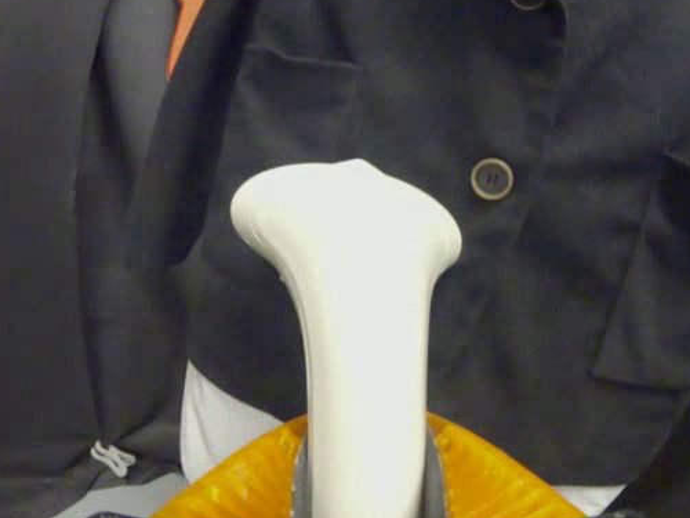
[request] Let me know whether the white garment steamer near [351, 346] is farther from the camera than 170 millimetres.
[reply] No.
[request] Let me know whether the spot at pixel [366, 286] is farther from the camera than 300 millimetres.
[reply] No.
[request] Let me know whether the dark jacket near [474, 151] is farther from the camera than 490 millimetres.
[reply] No.
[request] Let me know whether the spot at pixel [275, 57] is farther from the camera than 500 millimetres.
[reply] No.
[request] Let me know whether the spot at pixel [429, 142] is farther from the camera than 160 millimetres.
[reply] Yes.
